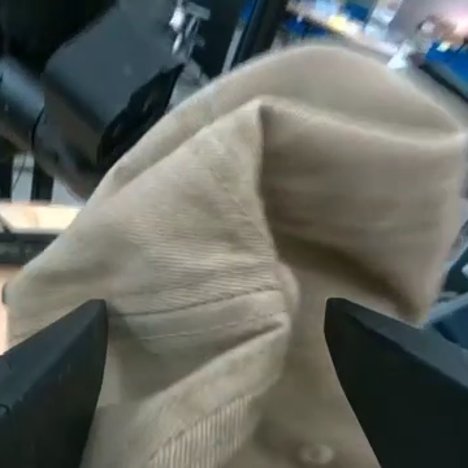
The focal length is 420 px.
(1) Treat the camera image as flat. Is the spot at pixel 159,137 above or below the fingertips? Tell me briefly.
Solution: In the camera image, the spot at pixel 159,137 is above the fingertips.
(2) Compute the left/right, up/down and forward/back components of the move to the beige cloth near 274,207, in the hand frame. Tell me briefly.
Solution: Estimate: 0.018 m to the right, 0.023 m up and 0.017 m forward.
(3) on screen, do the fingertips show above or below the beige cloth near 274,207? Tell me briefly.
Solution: The fingertips appear below the beige cloth near 274,207 in the camera image.
